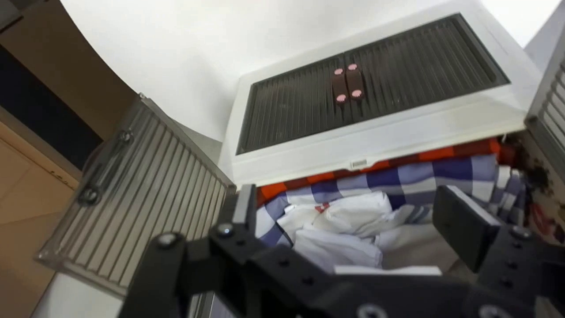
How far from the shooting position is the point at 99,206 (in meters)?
0.30

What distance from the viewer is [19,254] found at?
0.88 m

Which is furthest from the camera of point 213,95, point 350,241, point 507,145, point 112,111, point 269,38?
point 112,111

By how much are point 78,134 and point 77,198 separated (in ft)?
3.21

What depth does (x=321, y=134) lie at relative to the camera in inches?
18.97

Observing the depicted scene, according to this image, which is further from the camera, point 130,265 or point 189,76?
point 189,76

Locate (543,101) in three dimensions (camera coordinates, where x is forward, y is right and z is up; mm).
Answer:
(331, 265, 59)

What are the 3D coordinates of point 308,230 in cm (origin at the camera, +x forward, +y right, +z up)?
(53.8, 4.3, -11.9)

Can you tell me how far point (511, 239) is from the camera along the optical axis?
110 millimetres

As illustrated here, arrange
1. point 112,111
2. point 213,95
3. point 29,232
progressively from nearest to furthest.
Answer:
point 213,95, point 29,232, point 112,111

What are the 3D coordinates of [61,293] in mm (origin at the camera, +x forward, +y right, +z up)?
(908, -621, -377)

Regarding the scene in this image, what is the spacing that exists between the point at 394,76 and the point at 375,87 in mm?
33

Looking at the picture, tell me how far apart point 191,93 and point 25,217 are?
620 mm

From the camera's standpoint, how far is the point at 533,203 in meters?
0.38

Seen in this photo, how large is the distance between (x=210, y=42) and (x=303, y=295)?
64.7 cm

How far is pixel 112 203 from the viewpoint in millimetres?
308

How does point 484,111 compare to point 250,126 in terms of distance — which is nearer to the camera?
point 484,111

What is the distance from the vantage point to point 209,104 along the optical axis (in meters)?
0.77

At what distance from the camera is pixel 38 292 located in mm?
895

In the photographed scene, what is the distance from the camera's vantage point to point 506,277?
8.6cm

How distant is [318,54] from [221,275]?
578 millimetres

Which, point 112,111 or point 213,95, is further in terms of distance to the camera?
point 112,111

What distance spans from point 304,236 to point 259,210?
86 mm
